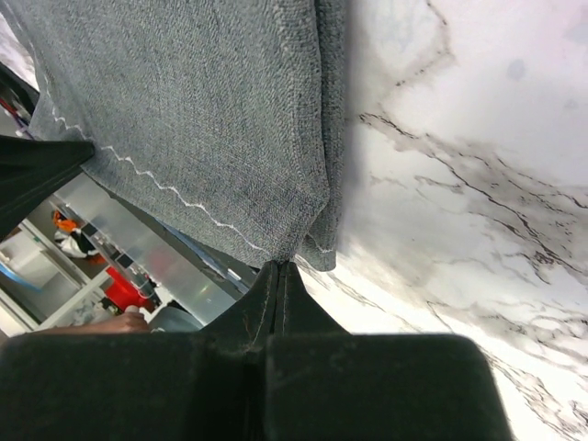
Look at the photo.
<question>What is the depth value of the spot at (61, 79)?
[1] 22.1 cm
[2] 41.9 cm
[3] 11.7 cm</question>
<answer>1</answer>
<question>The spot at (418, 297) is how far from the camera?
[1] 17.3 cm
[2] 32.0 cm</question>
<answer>1</answer>
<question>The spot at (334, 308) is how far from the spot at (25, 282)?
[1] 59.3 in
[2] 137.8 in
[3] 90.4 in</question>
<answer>3</answer>
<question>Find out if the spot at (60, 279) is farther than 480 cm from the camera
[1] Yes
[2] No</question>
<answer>2</answer>
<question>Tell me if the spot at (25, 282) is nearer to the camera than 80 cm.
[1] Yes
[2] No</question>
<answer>2</answer>
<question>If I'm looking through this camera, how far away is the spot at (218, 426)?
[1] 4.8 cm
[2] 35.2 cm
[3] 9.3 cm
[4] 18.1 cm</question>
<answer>1</answer>
